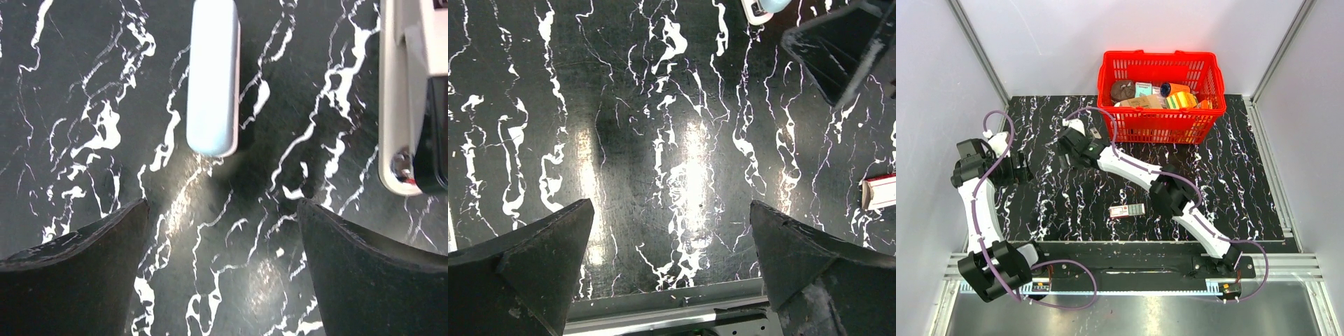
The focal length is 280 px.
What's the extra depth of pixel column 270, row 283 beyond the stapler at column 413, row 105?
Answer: 5.7 cm.
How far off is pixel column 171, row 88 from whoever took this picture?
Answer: 22.0 cm.
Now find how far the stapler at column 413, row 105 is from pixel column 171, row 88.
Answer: 16.9 cm.
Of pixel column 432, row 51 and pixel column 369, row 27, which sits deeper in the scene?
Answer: Pixel column 369, row 27.
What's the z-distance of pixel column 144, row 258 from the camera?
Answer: 23.4 cm.
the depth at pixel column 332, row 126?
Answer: 20.4 cm.
